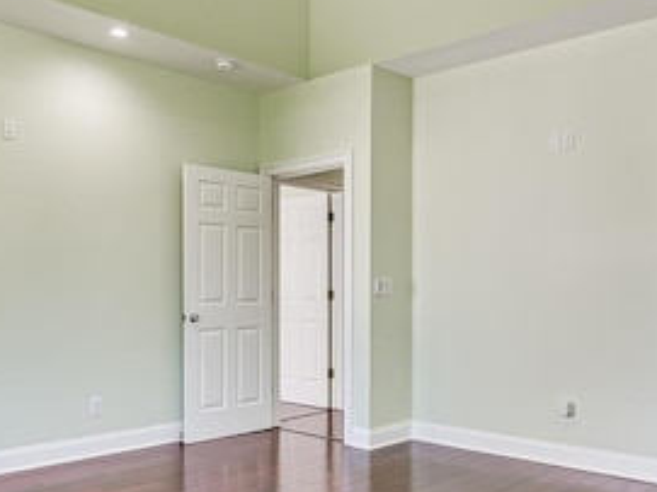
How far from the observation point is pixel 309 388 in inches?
281

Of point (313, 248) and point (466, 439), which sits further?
point (313, 248)

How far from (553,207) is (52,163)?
3.23m

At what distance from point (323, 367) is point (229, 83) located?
113 inches

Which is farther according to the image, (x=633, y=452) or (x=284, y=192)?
(x=284, y=192)

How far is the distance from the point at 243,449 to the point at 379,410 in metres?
1.00

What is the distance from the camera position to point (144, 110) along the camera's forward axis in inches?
202

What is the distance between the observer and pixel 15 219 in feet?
14.6

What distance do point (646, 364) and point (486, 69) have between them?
2.25m

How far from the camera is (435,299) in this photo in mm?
5225

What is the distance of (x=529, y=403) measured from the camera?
15.3ft

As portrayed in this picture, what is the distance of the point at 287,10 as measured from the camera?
5214 mm

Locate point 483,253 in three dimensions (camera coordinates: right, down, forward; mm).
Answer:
(1079, 60, 4964)

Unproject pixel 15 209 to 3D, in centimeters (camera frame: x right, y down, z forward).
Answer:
(-192, -21, 444)

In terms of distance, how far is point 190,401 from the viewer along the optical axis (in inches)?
204

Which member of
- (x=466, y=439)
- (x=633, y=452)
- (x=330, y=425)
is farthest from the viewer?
(x=330, y=425)

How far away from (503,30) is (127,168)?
264cm

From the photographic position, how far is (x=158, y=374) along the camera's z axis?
5111 mm

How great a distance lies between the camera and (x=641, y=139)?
168 inches

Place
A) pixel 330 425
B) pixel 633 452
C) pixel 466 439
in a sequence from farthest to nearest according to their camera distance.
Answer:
pixel 330 425 > pixel 466 439 > pixel 633 452

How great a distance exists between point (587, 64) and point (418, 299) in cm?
198

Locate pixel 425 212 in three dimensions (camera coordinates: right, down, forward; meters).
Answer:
(0.72, -0.24, 5.32)

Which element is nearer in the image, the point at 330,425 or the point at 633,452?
the point at 633,452
